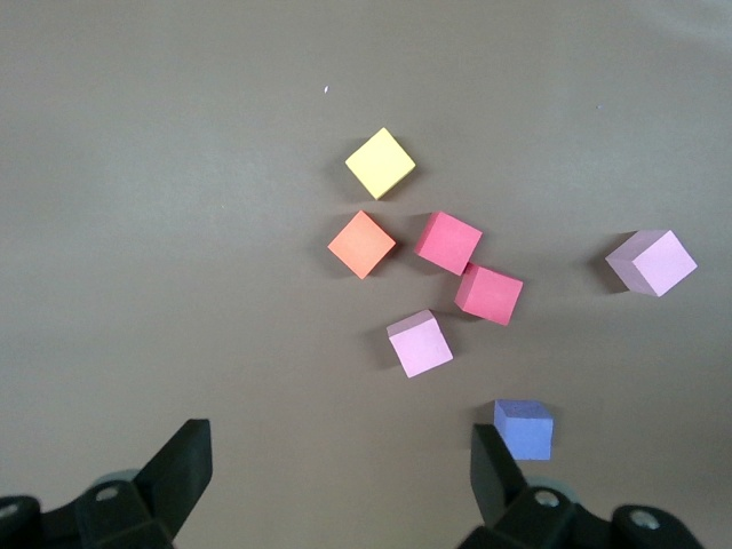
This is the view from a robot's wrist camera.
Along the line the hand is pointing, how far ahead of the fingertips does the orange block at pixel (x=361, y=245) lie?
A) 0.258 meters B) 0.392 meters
B
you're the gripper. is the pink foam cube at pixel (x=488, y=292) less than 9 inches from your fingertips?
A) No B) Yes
A
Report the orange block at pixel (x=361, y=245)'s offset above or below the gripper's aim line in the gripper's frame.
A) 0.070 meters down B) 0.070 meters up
B
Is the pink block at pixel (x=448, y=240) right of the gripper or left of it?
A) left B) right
B
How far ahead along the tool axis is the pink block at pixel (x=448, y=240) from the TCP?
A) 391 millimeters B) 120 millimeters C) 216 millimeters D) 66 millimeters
A
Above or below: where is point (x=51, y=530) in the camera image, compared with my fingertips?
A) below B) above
A
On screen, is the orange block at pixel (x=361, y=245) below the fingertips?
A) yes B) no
B
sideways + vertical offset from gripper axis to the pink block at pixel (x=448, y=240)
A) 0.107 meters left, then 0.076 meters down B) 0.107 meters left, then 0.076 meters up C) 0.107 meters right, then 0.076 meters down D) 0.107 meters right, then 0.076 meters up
D
